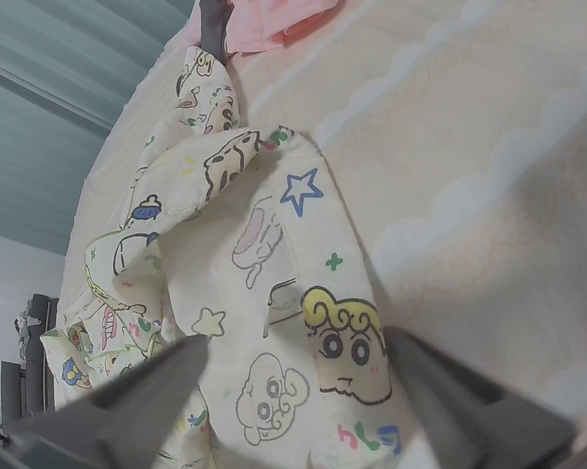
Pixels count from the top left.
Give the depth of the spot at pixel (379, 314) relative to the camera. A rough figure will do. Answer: 9 centimetres.
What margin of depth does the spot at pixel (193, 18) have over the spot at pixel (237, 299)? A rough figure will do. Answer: 13 centimetres.
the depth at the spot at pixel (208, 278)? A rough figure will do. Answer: 15 centimetres.
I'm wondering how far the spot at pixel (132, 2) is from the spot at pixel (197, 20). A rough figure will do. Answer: 115 centimetres.
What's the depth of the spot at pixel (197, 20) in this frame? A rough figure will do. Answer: 27 centimetres.
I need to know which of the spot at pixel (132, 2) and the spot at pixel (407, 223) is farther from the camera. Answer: The spot at pixel (132, 2).
